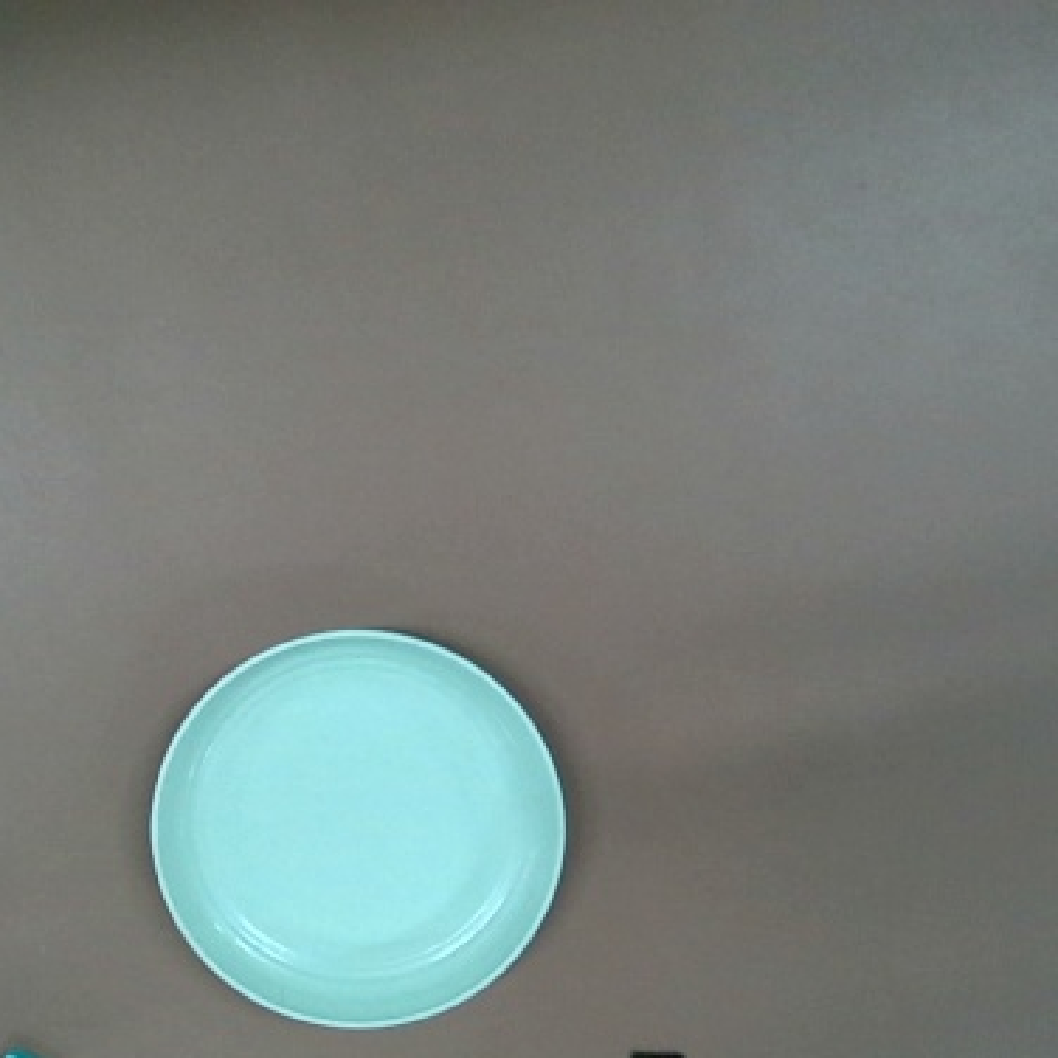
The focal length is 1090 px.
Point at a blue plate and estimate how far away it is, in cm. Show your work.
Position in the image: (361, 803)
Edges: (153, 828), (564, 828)
Size in pixels = 564 - 153 = 411 px
Actual size ≈ 19.8 cm
Depth = focal length * actual size / size in pixels = 1090 * 19.8 / 411 = 52.5 cm
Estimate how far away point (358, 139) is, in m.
0.490
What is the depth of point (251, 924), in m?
0.549
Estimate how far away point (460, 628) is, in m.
0.529
